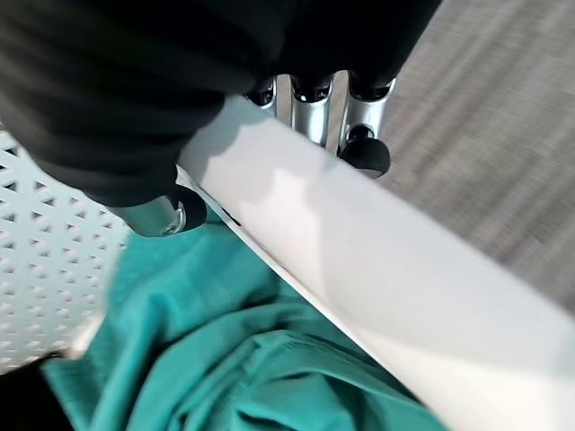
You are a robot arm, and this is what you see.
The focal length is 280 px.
the spot at x=486, y=18 distance from the spot at x=517, y=410 (cm) = 95.4
farther object (the spot at x=486, y=18 | the spot at x=421, y=21) = spot at x=486, y=18
the spot at x=532, y=19 distance from lens (cm) = 62.7
the spot at x=517, y=231 distance from viewpoint (cm) = 55.0
which nearer the spot at x=517, y=410 vs the spot at x=458, y=197 = spot at x=517, y=410
estimated depth of the spot at x=242, y=84 (cm) = 6.9
Euclidean the spot at x=458, y=197–the spot at x=242, y=84 (cm) = 68.0
